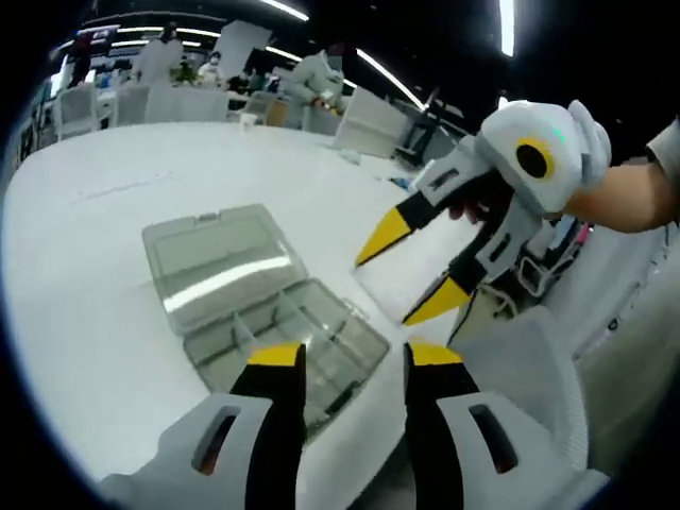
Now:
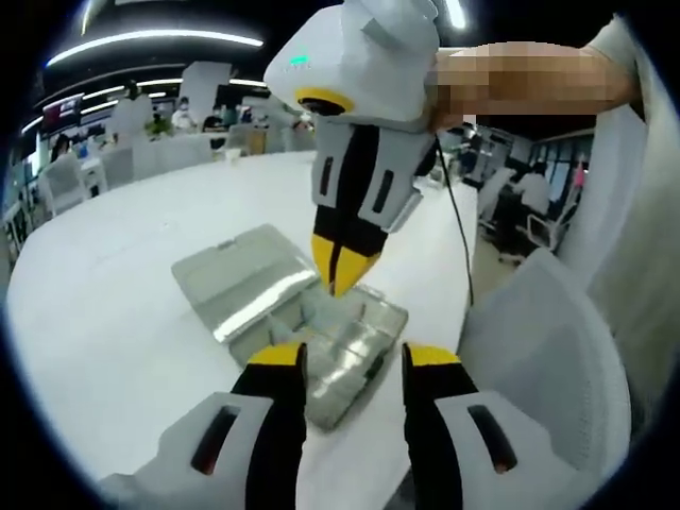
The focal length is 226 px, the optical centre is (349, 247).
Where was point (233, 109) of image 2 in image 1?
[261, 76]
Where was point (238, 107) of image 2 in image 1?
[267, 75]
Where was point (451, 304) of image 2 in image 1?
[433, 337]
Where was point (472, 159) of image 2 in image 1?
hidden
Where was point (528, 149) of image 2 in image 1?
hidden
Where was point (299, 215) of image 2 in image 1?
[297, 199]
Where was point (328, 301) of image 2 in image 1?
[306, 308]
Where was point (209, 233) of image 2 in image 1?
[199, 196]
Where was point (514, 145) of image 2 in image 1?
hidden
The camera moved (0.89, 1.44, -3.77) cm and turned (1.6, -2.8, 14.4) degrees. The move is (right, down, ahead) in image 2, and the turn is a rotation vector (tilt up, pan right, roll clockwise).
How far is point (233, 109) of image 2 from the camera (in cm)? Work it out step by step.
Match in image 1: (261, 76)
Lens distortion: too large to triangulate
Estimated depth ≈ 268.6 cm
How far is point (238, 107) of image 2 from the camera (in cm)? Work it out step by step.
Match in image 1: (267, 75)
Lens distortion: too large to triangulate
Estimated depth ≈ 273.3 cm
